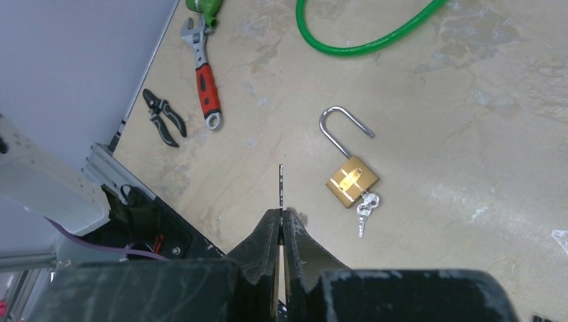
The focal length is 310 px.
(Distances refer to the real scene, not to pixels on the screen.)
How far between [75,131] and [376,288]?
2.667ft

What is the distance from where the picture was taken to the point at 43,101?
616 millimetres

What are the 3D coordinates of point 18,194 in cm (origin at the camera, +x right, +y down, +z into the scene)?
(-29.3, 3.7, 34.0)

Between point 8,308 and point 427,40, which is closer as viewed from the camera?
point 427,40

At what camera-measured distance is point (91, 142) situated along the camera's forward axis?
72.4cm

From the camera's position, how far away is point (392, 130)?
1.323 ft

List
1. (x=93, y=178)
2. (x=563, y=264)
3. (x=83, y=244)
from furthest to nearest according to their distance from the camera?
(x=93, y=178) > (x=83, y=244) > (x=563, y=264)

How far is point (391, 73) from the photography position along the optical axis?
1.366 feet

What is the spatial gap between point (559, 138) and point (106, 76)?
79.4 centimetres

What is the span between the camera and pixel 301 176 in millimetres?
457

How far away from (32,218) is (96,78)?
1.131 feet

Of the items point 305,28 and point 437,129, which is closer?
point 437,129

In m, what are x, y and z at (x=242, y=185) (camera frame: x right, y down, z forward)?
(-0.068, 0.040, 0.508)

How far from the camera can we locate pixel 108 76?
692mm

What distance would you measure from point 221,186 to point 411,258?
314 mm

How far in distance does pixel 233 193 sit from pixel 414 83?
0.317m

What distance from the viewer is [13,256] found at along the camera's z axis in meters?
0.676

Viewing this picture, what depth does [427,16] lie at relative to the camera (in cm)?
39.8

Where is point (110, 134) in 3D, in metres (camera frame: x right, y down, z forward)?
(-0.420, -0.064, 0.751)

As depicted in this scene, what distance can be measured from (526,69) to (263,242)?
15.37 inches

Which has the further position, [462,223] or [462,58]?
[462,58]

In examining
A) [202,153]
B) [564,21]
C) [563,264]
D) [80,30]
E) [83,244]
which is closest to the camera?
[563,264]

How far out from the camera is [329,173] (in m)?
0.437
